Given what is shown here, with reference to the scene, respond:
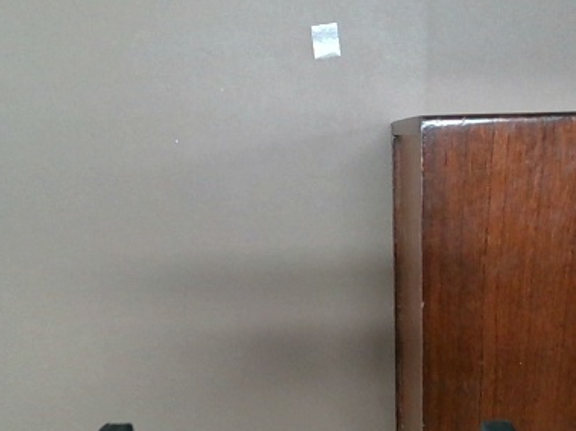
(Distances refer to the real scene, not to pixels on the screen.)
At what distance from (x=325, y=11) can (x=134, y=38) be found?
0.178 m

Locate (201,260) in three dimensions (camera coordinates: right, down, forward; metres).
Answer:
(-0.083, 0.044, 0.578)

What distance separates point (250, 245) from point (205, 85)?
0.508 ft

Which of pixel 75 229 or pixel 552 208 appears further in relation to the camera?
pixel 75 229

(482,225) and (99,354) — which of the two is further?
(99,354)

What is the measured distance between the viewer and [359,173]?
0.554 metres

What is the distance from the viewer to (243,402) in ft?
1.948

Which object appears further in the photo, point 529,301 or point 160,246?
point 160,246

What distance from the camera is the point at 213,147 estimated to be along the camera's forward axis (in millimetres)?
563

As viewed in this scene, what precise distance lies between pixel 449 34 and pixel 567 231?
259 mm

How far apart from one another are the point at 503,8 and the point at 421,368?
345 millimetres

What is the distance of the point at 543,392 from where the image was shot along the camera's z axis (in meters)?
0.355

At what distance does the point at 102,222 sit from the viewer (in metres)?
0.582

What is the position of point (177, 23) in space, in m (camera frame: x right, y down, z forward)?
(-0.100, -0.175, 0.550)

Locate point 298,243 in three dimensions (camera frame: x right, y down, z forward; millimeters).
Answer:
(11, 27, 568)

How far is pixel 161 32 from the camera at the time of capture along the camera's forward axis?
0.552 metres

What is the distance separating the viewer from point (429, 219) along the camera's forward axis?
13.63 inches

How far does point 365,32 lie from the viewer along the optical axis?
21.14 inches

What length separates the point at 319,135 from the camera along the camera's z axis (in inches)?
21.77

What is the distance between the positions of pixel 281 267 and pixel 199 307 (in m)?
0.091

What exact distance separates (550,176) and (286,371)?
0.343m
